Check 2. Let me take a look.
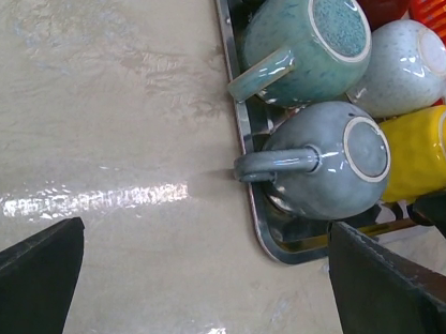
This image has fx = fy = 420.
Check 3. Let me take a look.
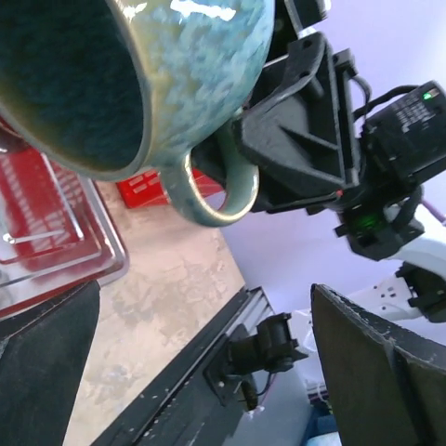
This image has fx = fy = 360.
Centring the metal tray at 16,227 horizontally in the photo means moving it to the right.
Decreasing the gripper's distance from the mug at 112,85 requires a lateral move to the left.
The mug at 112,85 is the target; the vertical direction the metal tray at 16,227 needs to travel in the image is up.
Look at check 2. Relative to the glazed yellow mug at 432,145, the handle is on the left in the image.
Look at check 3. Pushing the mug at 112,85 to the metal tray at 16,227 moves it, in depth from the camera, farther
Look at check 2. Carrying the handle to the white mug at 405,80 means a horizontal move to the right in the frame.
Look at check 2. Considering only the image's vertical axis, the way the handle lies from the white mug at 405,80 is down.
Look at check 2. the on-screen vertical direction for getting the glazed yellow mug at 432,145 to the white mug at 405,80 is up
